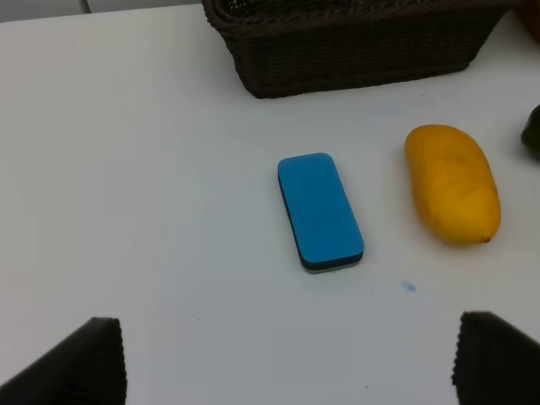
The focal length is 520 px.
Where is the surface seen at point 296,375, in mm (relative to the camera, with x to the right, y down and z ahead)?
(18, 117, 357)

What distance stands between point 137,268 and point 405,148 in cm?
24.1

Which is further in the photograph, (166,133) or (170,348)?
(166,133)

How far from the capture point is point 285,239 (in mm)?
422

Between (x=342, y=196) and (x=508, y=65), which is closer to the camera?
(x=342, y=196)

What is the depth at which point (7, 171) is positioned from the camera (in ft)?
1.562

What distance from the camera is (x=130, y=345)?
37.4cm

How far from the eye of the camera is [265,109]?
509 millimetres

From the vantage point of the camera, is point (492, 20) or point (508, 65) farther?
point (508, 65)

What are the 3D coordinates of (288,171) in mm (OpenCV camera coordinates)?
(16, -27, 443)

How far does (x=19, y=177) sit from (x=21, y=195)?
0.067 feet

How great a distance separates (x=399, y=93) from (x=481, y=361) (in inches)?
17.34

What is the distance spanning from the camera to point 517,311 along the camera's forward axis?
378 millimetres

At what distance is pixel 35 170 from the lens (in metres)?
0.475

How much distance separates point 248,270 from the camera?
16.00 inches

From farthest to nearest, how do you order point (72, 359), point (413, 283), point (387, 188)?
point (387, 188)
point (413, 283)
point (72, 359)

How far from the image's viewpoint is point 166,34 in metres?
0.583

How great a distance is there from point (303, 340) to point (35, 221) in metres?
0.244

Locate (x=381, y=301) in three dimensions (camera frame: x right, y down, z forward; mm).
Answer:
(82, 72, 387)

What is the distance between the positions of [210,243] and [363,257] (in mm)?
122

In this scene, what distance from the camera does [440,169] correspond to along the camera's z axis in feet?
1.305

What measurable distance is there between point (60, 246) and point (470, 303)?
31.9cm

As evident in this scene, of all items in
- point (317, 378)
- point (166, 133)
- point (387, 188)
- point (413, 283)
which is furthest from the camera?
point (166, 133)
